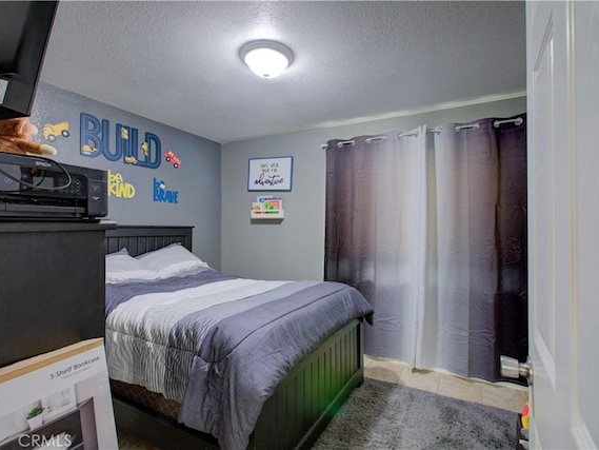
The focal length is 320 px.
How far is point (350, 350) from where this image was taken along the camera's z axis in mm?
2340

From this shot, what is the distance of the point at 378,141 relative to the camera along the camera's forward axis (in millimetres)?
3066

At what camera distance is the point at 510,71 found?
2.22 meters

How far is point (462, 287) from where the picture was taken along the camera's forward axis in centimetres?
271

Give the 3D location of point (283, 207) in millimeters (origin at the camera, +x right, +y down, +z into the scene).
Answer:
(-185, -209, 3713)

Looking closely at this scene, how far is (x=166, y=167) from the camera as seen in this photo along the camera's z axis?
3474mm

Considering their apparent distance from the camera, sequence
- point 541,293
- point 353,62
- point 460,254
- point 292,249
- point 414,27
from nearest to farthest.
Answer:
1. point 541,293
2. point 414,27
3. point 353,62
4. point 460,254
5. point 292,249

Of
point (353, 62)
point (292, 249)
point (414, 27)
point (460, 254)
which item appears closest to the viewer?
point (414, 27)

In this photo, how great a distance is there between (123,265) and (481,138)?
313 cm

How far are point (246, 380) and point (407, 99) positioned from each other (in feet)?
8.23

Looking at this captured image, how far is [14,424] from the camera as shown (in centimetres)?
62

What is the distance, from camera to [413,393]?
241 cm

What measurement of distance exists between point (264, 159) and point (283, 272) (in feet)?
4.50

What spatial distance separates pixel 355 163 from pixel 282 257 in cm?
138

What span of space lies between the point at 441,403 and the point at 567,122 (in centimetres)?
239

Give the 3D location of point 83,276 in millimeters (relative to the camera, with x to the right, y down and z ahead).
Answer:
(-550, 131, 806)

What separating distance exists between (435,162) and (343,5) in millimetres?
1685

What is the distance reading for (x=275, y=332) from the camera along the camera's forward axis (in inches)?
60.6

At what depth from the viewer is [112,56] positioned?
6.78 feet

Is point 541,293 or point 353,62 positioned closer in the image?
point 541,293

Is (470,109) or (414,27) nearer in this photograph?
(414,27)

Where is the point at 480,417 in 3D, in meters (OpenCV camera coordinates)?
(1.20, 1.28, 2.10)

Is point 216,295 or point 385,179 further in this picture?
point 385,179
